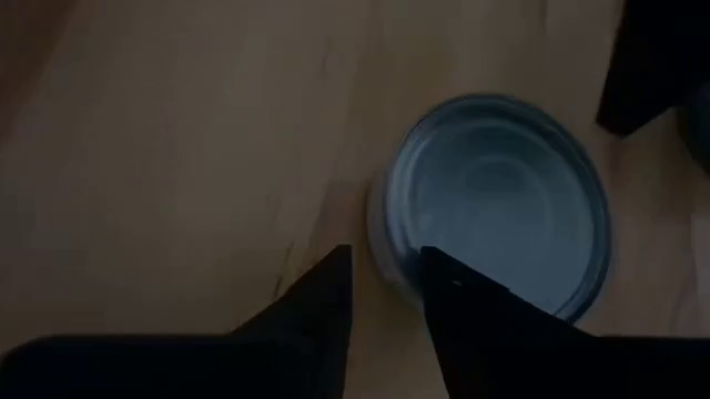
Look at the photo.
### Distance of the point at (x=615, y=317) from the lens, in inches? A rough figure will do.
Approximately 6 in.

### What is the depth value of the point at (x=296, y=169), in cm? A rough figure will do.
Approximately 14 cm.

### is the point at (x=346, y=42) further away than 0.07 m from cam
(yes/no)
Yes.

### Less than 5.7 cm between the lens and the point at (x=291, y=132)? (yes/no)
No.

